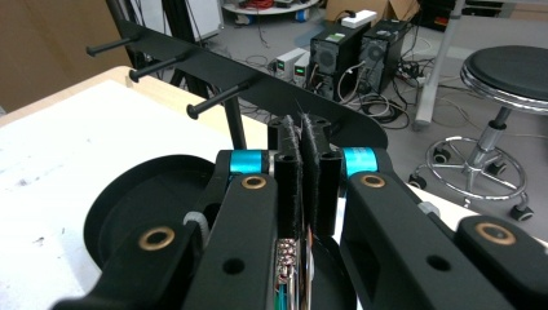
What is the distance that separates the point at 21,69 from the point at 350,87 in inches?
71.05

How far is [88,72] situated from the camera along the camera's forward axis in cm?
171.1

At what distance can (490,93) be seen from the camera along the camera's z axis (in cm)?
73.5

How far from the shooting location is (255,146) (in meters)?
0.414

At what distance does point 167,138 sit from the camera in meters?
0.431

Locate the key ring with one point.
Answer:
(288, 257)

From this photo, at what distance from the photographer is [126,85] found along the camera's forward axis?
605mm

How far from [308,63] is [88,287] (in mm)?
1610

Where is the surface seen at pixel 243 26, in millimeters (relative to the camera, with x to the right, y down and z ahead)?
(-285, -1215, 2654)

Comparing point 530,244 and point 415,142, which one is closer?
point 530,244

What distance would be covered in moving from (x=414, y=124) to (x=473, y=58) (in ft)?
1.937

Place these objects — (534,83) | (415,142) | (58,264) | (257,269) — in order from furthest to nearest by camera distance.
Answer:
1. (415,142)
2. (534,83)
3. (58,264)
4. (257,269)

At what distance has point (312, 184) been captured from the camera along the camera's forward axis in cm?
9.2

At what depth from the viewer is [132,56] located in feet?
6.146

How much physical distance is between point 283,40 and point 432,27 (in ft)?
4.222

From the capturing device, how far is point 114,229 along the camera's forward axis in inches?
12.40

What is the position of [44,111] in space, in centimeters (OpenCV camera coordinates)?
(-42.2, -7.9, 51.3)

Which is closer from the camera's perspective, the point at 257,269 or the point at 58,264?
the point at 257,269
